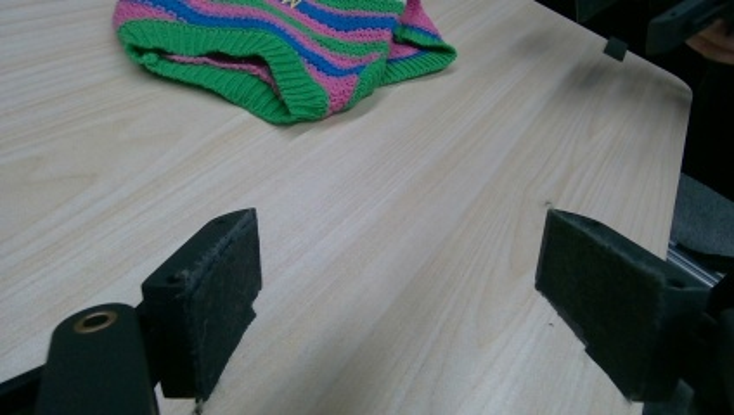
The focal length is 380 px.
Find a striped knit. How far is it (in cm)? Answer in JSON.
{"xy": [295, 56], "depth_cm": 21.2}
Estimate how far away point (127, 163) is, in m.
0.168
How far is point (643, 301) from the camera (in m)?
0.066
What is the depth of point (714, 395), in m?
0.059
